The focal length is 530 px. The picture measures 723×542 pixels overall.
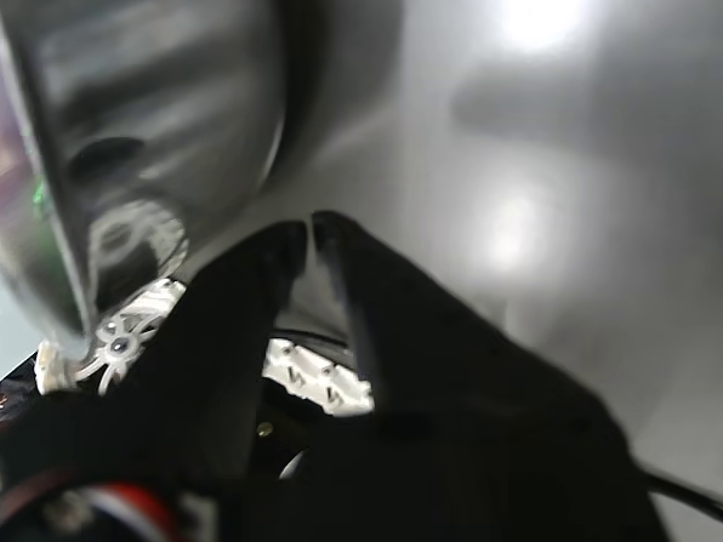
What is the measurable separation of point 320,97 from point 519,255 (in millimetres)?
87

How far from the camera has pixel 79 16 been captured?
91 mm

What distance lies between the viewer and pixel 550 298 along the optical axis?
0.17 meters

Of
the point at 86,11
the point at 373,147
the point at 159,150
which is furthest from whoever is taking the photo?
the point at 373,147

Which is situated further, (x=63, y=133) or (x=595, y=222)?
(x=595, y=222)

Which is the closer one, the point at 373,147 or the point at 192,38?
the point at 192,38

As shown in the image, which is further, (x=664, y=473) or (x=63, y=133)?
(x=664, y=473)

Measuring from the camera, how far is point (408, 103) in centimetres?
15.8

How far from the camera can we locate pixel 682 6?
90 mm

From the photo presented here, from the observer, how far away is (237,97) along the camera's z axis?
0.477ft

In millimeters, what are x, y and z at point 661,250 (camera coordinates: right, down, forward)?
(87, -6, 130)

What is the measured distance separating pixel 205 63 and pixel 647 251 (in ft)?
0.45

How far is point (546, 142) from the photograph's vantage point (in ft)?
0.45

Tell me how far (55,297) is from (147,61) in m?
0.15

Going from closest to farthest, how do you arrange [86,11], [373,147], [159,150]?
1. [86,11]
2. [159,150]
3. [373,147]

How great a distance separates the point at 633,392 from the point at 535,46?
0.12 metres

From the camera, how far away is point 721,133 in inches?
3.99

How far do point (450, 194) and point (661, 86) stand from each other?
81 millimetres

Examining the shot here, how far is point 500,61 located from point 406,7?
3.2 cm

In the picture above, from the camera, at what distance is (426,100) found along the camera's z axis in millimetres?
154

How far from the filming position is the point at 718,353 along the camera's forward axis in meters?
0.13

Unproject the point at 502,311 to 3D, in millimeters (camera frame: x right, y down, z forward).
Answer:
(50, 14, 181)

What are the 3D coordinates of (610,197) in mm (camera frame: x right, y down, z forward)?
(71, -21, 134)
